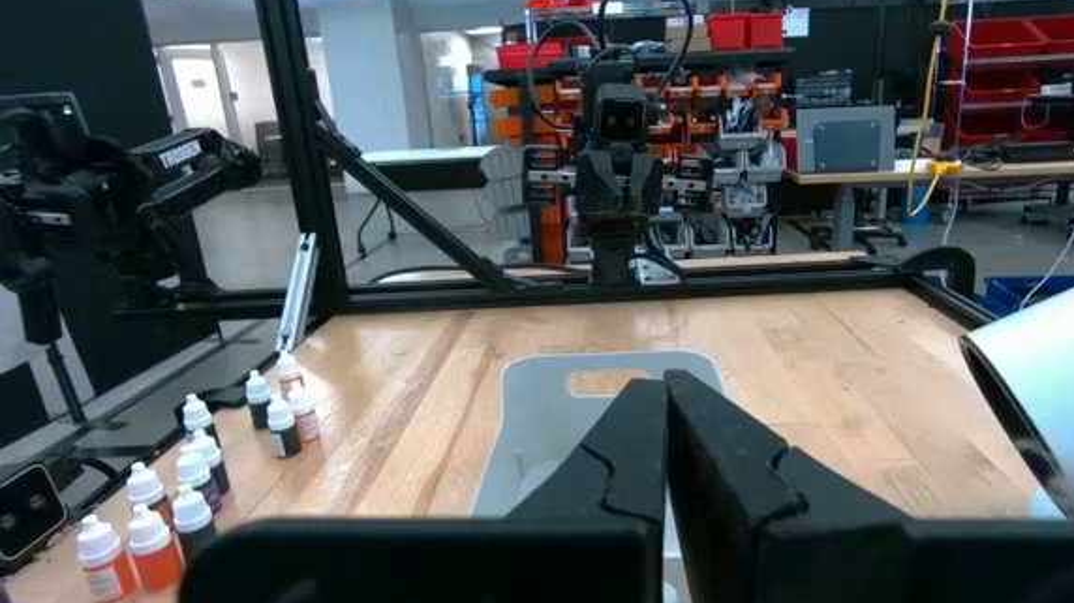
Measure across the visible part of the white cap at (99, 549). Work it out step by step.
Actual span ≈ 2.4 cm
Endpoints: (99, 519), (99, 566)
Apparent span = 566 − 519 = 47 px
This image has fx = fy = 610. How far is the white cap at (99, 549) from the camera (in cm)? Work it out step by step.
Distance from the camera = focal length × actual span ÷ apparent span = 610 × 2.4 ÷ 47 = 31.1 cm
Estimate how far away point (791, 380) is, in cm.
53.8
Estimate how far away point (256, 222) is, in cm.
402.9
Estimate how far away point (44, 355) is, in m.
2.113
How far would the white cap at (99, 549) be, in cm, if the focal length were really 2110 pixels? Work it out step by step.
Distance from the camera = focal length × actual span ÷ apparent span = 2110 × 2.4 ÷ 47 = 107.7 cm
